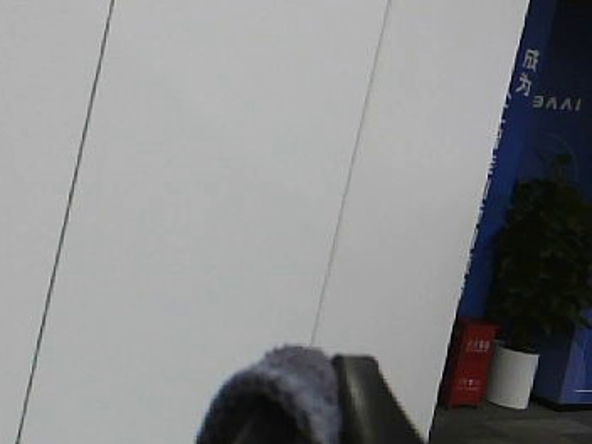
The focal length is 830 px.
Please report the distance between the lens and the point at <194, 158>. In centimeters, please. Number only. -> 106
From the camera, how far is the point at <409, 382> in centimeters? Number only. -> 145
Guess how far the point at <412, 352> is from the lens. In centimeters, please. Number only. -> 144
